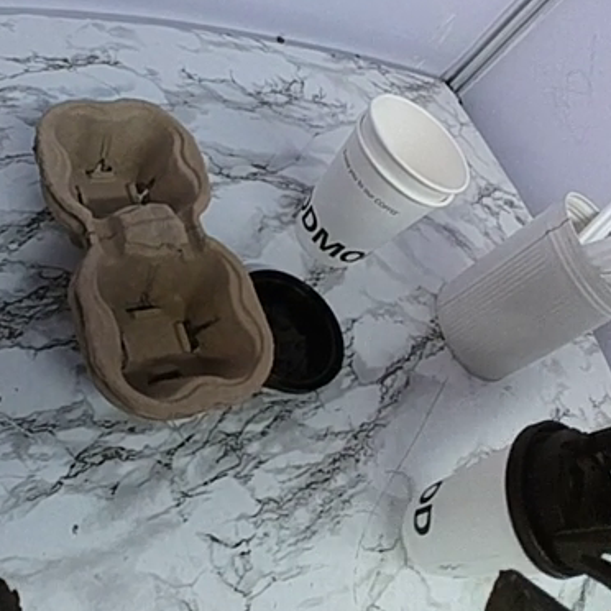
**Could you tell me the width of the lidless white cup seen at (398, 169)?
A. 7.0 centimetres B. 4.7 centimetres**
A

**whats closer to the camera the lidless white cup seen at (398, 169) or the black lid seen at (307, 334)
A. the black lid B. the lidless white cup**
B

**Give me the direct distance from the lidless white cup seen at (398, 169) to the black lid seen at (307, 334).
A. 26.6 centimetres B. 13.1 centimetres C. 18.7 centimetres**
B

